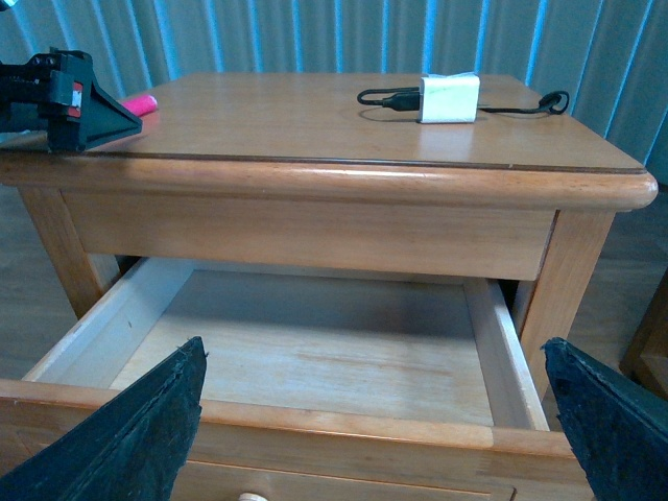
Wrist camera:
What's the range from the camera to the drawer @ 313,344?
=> 42.6 cm
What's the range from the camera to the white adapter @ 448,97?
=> 35.5 cm
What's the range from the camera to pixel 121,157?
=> 30.1 cm
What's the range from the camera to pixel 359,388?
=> 37.8 cm
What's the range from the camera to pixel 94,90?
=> 27.1 cm
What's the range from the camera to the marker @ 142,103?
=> 41.3 cm
